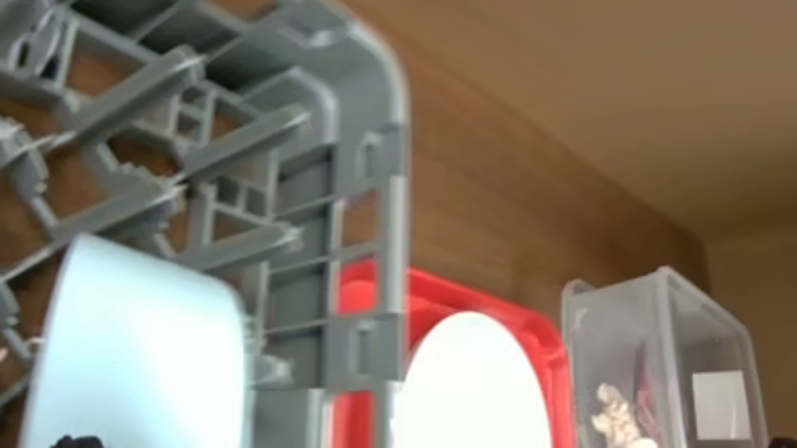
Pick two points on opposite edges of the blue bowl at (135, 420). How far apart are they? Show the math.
True span ~ 5.2 cm
Edges: (27, 409), (248, 440)
Apparent span = sqrt((248 - 27)**2 + (440 - 409)**2) = 223 px
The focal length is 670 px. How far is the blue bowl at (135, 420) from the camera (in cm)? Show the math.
Distance from the camera = focal length * true span / apparent span = 670 * 5.2 / 223 = 15.6 cm
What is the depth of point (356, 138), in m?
0.33
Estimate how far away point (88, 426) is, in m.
0.15
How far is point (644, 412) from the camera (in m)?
0.57
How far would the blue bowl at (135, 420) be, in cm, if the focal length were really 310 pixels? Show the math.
Distance from the camera = focal length * true span / apparent span = 310 * 5.2 / 223 = 7.2 cm
